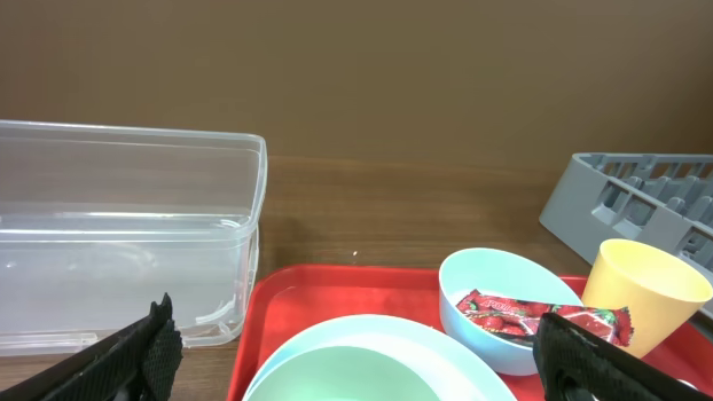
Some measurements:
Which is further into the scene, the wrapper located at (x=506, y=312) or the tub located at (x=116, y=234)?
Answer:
wrapper
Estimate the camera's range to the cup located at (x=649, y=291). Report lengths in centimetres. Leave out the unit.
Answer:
27
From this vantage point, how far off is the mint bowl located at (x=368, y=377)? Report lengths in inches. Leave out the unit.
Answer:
10
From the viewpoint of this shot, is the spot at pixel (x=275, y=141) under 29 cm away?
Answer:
no
